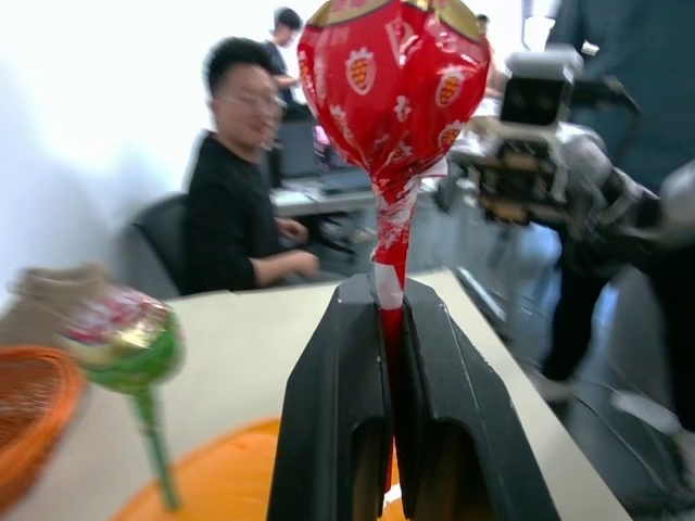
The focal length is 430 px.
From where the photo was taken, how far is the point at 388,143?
7.4cm

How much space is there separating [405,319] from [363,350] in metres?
0.012

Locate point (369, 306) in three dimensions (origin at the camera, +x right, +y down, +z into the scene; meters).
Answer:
(0.004, 0.008, 0.076)

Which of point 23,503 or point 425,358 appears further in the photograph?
point 23,503

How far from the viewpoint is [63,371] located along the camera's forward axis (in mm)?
510

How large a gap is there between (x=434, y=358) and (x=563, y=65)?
0.949ft

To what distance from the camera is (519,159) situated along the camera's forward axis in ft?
1.005

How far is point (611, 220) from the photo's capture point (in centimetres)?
37.2

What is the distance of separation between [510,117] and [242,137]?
810 mm

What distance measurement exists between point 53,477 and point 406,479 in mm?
501

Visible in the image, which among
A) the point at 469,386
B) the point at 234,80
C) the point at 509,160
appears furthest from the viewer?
the point at 234,80

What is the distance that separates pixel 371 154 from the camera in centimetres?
7.5

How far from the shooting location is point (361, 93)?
0.072 m

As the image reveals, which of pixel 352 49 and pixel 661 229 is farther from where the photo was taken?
pixel 661 229

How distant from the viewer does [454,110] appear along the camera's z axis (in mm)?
74

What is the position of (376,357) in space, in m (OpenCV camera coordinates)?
(0.004, 0.015, 0.066)

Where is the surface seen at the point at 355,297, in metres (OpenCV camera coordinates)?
(0.001, 0.007, 0.078)

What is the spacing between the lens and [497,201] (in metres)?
0.326

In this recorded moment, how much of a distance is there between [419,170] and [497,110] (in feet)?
0.860

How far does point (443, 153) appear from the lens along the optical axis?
77 mm

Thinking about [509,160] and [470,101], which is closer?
[470,101]

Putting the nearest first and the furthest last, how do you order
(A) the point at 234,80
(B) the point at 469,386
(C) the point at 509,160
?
1. (B) the point at 469,386
2. (C) the point at 509,160
3. (A) the point at 234,80

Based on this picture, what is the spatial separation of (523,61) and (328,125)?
10.51 inches
